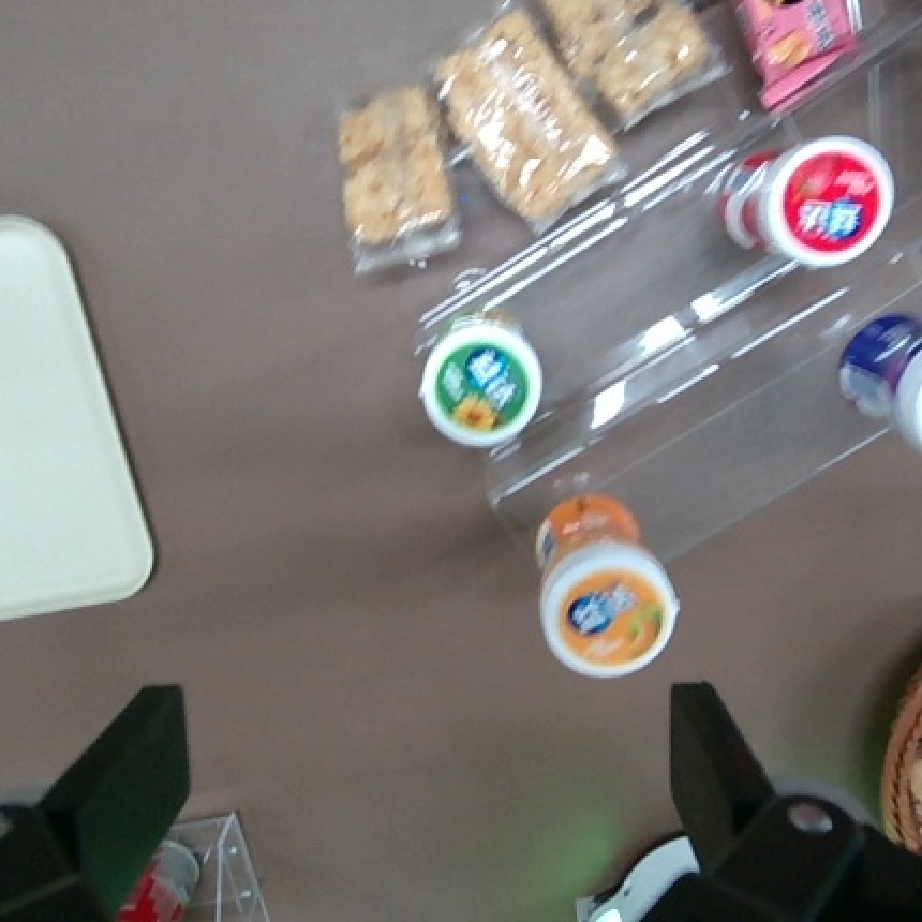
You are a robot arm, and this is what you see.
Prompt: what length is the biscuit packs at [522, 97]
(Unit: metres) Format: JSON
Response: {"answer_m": 0.111}

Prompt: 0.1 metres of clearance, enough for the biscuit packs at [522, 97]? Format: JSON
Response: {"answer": true}

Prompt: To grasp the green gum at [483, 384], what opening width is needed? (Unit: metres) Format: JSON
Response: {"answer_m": 0.055}

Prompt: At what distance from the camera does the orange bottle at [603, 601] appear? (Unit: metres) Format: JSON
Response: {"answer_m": 0.341}

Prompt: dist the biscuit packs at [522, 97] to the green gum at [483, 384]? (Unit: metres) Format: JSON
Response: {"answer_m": 0.193}

